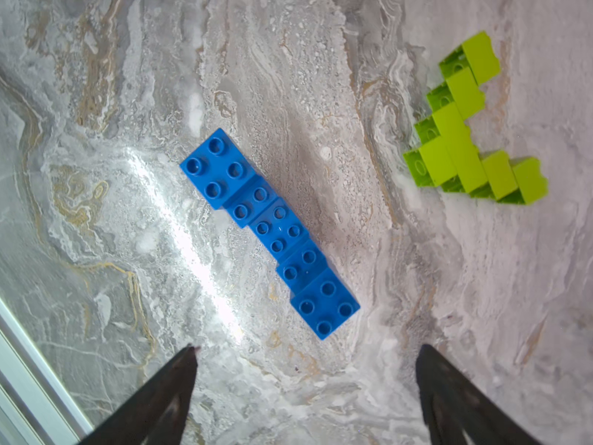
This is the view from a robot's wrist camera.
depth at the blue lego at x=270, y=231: 0.184 metres.
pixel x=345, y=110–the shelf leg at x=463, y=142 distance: 0.094 metres.
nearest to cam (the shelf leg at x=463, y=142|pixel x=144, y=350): The shelf leg at x=463, y=142.
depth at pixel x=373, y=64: 0.208 metres.
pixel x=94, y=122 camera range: 0.212 metres.
